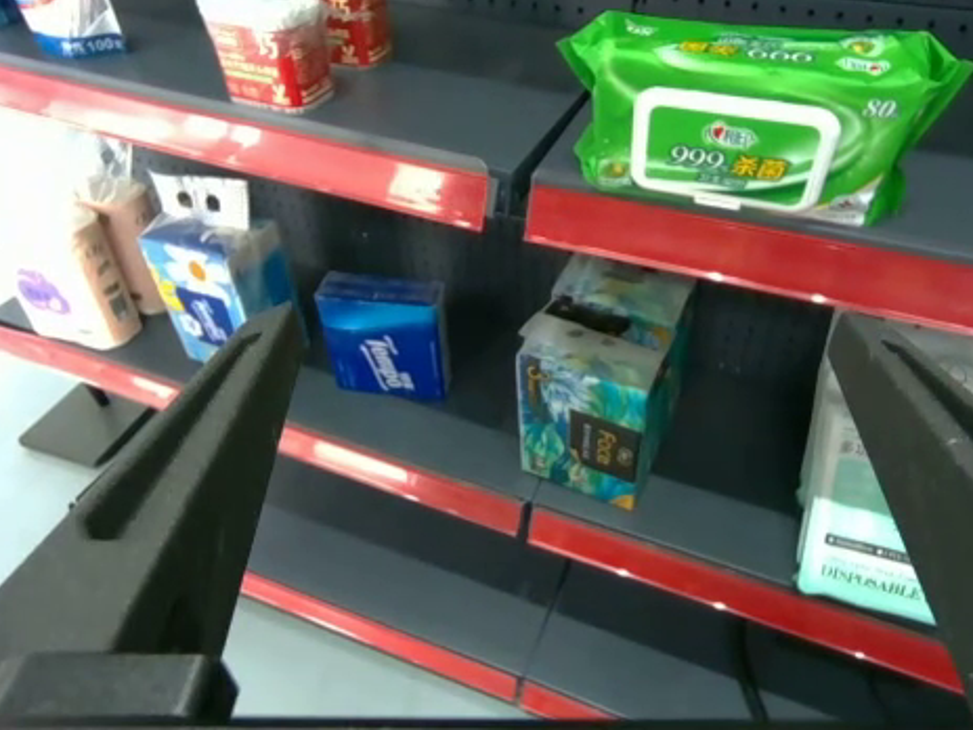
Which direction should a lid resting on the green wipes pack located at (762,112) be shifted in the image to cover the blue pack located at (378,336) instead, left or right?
Left.
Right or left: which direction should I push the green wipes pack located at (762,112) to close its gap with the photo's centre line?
Left.
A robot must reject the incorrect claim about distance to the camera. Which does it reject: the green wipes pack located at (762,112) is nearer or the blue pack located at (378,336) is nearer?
The blue pack is nearer.
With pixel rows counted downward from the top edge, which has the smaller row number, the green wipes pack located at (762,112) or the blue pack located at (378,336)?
The green wipes pack.
